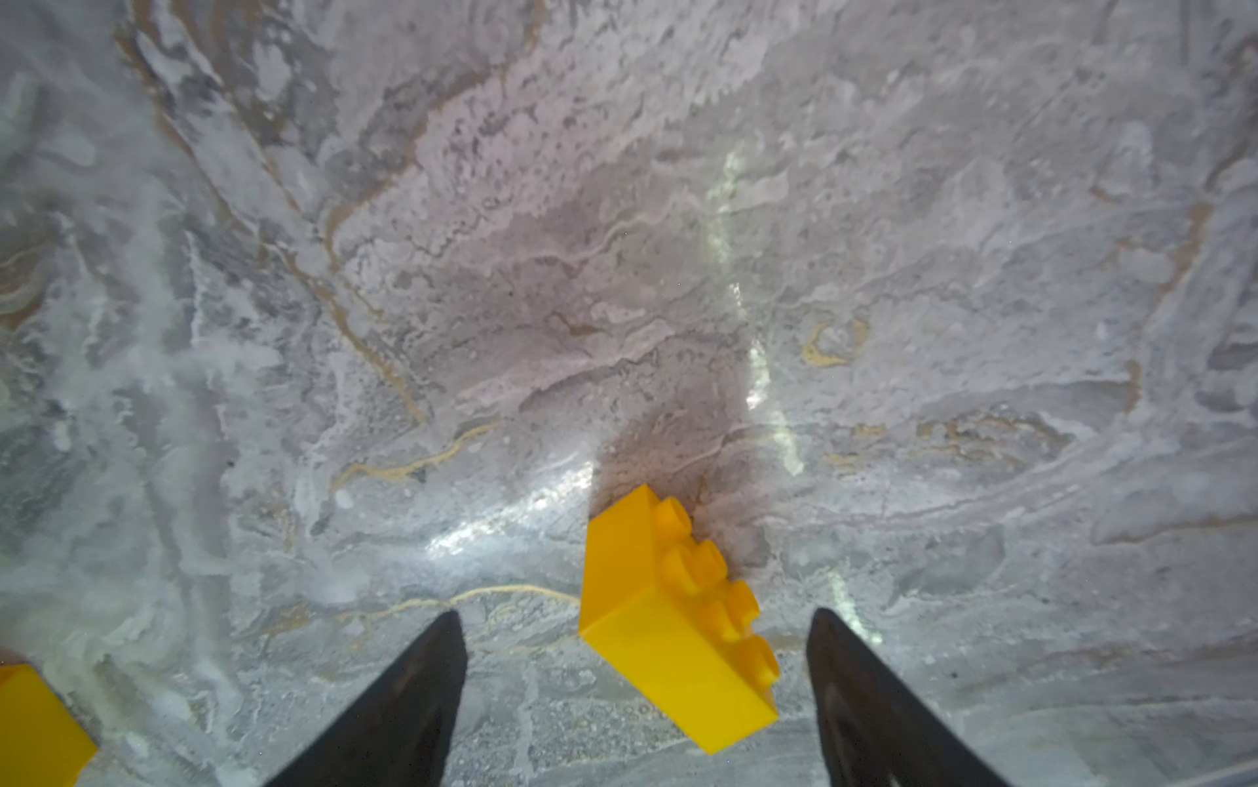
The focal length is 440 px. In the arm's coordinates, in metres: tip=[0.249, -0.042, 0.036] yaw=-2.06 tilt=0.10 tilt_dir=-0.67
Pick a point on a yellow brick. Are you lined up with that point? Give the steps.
Yellow brick: pixel (666, 616)
Where the gripper would land: (627, 635)
Gap right in the image ~ 0.008 m
Gap up in the image ~ 0.006 m
Image right, in the arm's axes = (cos(yaw), sin(yaw)) = (cos(-2.06), sin(-2.06)) = (-0.470, -0.883)
Image up, in the arm's axes = (-sin(yaw), cos(yaw)) = (0.883, -0.470)
Move = gap right * image right + gap up * image up = 0.008 * (-0.470, -0.883) + 0.006 * (0.883, -0.470) = (0.002, -0.010) m
Goal = tip + move = (0.249, -0.042) + (0.002, -0.010) = (0.251, -0.052) m
Distance to move = sqrt(0.002**2 + (-0.010)**2) = 0.010 m
Lined up (within 0.02 m)? 0.010 < 0.02, so yes
